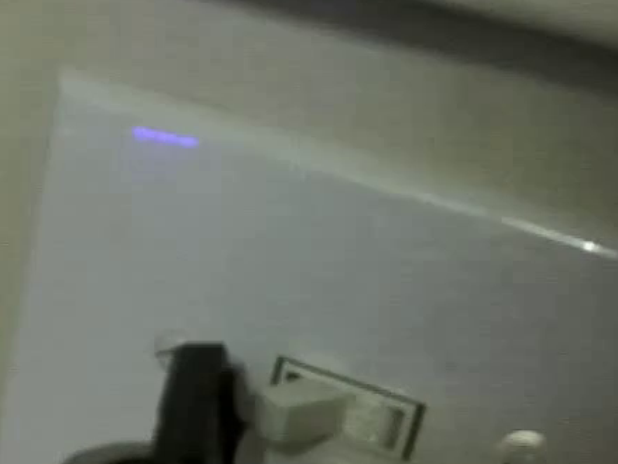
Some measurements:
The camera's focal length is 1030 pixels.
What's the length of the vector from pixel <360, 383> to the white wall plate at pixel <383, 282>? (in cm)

1.7 centimeters

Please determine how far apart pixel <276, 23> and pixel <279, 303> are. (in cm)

4.4 centimeters

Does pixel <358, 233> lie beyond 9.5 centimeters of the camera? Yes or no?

yes

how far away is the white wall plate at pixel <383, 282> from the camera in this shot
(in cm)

15.9 centimeters

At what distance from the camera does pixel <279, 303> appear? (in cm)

16.4 centimeters

